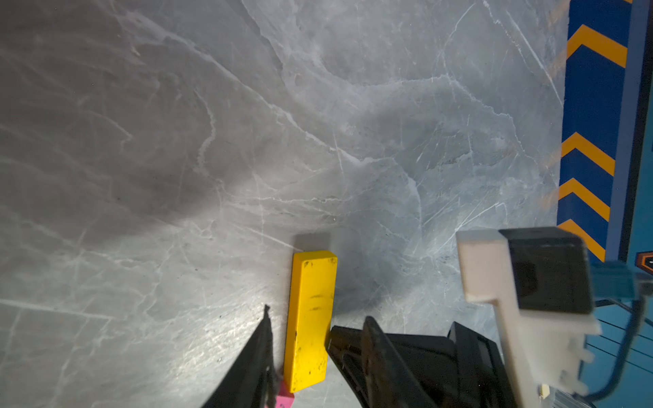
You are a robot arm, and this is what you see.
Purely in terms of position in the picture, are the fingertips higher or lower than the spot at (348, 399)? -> Higher.
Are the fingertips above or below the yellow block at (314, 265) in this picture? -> Below.
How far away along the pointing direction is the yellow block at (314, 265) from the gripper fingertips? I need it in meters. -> 0.06 m.
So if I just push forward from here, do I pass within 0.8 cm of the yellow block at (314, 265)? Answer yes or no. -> No.
